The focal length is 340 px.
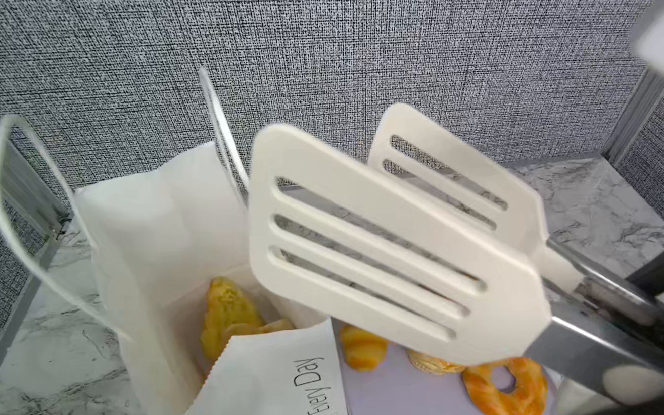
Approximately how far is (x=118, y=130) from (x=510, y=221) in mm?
678

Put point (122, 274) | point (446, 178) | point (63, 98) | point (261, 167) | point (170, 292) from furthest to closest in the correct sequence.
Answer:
point (63, 98) → point (170, 292) → point (122, 274) → point (446, 178) → point (261, 167)

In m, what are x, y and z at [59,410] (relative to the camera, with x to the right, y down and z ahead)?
(-0.330, 0.235, 0.439)

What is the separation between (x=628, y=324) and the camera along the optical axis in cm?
10.5

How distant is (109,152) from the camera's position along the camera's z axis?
664mm

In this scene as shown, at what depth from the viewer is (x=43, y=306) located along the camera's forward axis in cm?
54.8

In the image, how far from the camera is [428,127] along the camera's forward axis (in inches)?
5.18

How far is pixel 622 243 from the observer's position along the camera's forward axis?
54.3 cm

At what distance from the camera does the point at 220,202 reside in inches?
14.02

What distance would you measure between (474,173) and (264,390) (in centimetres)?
19.2

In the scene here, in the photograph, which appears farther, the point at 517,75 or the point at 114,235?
the point at 517,75

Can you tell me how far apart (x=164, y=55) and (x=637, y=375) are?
2.122 ft

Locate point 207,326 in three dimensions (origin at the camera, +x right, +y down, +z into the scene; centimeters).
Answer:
(-14.1, 13.2, 40.3)

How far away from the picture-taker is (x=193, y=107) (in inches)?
24.80

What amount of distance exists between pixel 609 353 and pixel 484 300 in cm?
4.1

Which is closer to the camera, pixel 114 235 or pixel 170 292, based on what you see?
pixel 114 235

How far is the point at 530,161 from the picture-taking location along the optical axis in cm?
71.8

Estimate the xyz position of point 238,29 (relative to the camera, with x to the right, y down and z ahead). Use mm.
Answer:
(-133, -245, 562)

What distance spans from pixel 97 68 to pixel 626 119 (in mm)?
1014

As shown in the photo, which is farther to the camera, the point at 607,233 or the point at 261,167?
the point at 607,233

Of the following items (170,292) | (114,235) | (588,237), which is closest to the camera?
(114,235)

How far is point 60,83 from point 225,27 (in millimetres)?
258

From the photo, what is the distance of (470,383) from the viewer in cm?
38.6
